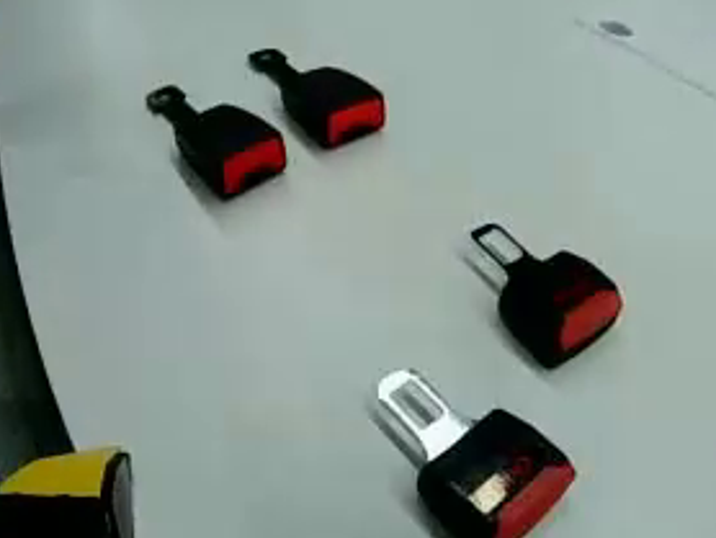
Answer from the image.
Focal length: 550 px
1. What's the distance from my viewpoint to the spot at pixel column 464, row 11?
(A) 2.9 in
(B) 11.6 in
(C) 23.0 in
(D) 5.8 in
C
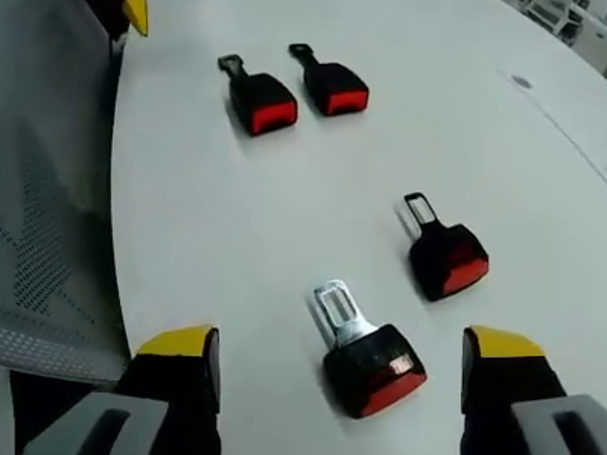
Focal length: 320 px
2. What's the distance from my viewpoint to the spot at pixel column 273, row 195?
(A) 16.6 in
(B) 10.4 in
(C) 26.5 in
B
